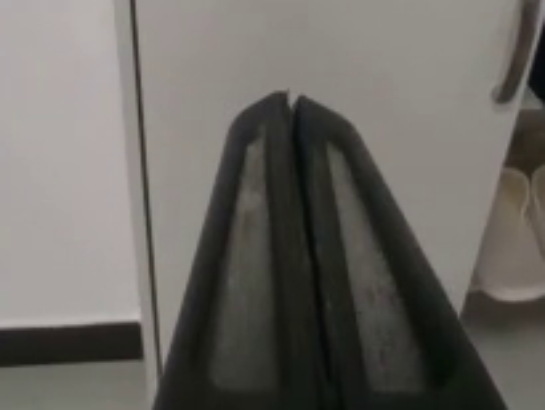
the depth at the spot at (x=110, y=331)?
121.4 centimeters
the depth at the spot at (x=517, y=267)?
90.3 centimeters
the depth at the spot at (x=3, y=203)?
104.0 centimeters
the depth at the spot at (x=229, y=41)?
55.0 centimeters
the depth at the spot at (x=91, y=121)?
97.4 centimeters
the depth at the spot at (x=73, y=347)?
122.1 centimeters
